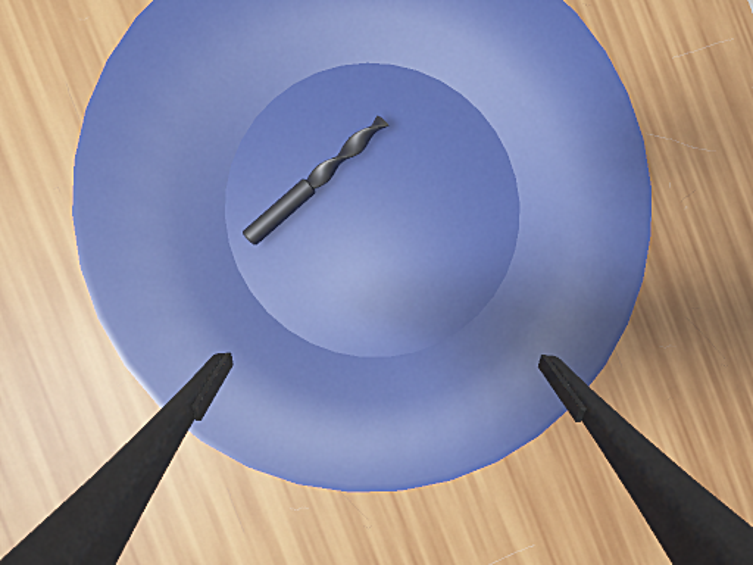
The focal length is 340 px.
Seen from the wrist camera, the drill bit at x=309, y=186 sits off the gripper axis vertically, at 41 millimeters up.
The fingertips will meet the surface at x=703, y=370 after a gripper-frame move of 162 millimeters to the right, 47 millimeters down and 52 millimeters forward.
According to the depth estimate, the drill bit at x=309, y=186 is 147 millimeters from the camera.
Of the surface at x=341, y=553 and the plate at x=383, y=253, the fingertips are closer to the plate at x=383, y=253.
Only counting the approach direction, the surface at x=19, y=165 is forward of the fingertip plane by 74 millimeters.
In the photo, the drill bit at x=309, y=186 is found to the left of the gripper.
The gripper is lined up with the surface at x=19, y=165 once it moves 159 millimeters to the left and 49 millimeters up.
